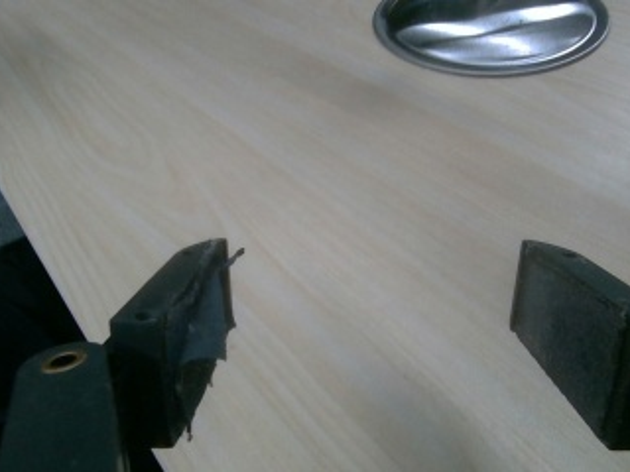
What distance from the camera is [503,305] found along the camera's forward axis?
0.153 meters

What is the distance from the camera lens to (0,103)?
29.0cm

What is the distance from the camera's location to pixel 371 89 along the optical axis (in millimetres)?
245

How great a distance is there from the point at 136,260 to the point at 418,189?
12.9 centimetres

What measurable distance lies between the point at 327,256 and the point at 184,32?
23.7cm

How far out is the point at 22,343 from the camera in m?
0.267

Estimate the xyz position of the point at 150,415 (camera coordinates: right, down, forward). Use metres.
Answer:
(-0.026, 0.029, 0.070)

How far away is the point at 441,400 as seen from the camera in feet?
0.448

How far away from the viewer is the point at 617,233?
0.165 m

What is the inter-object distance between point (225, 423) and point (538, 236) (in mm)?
138

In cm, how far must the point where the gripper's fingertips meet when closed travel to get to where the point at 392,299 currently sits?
5.5

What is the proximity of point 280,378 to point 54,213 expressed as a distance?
5.83 inches

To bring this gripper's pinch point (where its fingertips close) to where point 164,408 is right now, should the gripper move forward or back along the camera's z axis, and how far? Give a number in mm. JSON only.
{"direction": "back", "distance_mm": 43}

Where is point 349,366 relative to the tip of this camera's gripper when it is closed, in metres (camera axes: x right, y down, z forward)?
(-0.001, 0.039, 0.036)

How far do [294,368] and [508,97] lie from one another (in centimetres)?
18.1

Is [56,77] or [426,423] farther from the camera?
[56,77]

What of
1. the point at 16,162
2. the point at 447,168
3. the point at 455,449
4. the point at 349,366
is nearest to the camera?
the point at 455,449

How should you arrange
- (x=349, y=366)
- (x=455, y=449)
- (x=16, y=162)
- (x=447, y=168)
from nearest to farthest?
(x=455, y=449) < (x=349, y=366) < (x=447, y=168) < (x=16, y=162)

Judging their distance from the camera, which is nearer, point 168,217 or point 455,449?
point 455,449

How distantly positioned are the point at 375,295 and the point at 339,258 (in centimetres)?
2.3

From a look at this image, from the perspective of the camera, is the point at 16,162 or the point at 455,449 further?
the point at 16,162

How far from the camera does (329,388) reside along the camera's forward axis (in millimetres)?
144

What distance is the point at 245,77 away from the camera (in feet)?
0.886

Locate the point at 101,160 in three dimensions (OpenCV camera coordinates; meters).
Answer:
(-0.116, -0.041, 0.238)

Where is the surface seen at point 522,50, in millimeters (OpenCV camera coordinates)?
(122, -109, 244)

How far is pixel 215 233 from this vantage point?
0.194 metres

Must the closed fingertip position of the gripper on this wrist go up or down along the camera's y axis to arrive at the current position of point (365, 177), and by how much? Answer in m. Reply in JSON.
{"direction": "up", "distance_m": 0.034}
